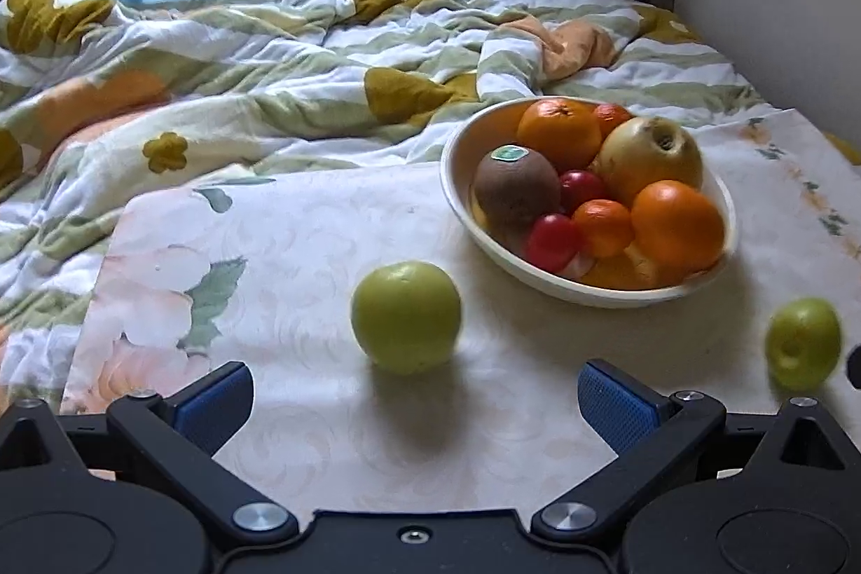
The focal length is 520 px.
If the green apple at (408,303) were stacked directly on top of the small red tomato at (555,237), which way would the green apple have to shift sideways in the image: right or left? Format: JSON
=> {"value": "right"}
If the picture were rotated 90 degrees clockwise, would the green apple appear above or below the small red tomato at (555,237)? Format: JSON
=> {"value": "above"}
